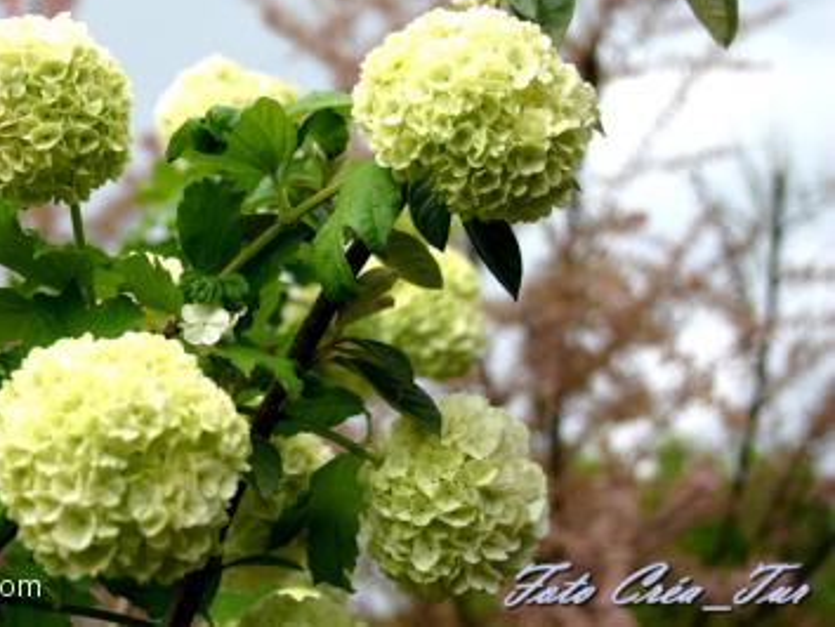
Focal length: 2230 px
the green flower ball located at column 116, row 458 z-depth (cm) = 59.2
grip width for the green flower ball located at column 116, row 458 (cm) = 7.0
